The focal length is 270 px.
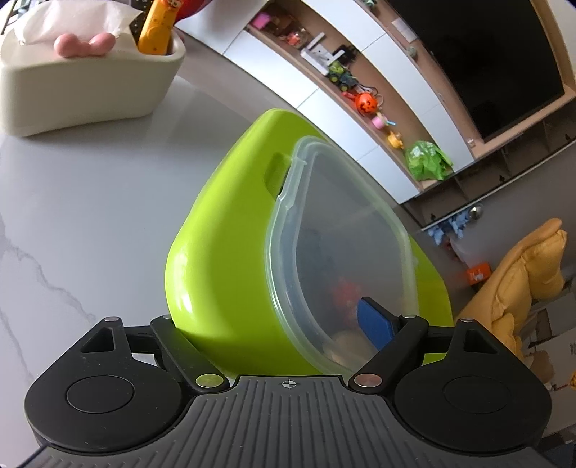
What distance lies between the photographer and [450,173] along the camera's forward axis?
1.900 meters

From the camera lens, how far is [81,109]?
0.202 metres

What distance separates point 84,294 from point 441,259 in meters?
2.968

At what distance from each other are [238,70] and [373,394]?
184.3cm

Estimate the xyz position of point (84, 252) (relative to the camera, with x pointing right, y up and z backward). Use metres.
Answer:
(-0.191, -0.011, -0.205)

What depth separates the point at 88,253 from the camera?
20.8 centimetres

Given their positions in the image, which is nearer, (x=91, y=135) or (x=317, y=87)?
(x=91, y=135)

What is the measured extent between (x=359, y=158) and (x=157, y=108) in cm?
183.6

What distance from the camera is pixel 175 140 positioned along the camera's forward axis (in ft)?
1.103

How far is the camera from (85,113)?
0.689 ft

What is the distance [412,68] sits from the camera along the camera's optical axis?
1.326 m

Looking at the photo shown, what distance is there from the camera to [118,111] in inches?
9.77

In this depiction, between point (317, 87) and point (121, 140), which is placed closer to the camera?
point (121, 140)

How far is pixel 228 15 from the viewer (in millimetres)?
1193

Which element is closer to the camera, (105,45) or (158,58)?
(105,45)

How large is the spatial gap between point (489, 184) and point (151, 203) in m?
2.735

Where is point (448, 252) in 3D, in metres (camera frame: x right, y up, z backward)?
(2.000, -0.138, -2.933)

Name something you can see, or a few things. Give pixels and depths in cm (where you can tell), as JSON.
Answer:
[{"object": "cream tissue holder", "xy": [83, 86], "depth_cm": 17.7}, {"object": "lime-green box", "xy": [223, 234]}, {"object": "yellow chair", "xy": [521, 270]}, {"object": "white marble table", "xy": [72, 198], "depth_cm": 21.3}, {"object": "clear lid", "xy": [342, 223]}]
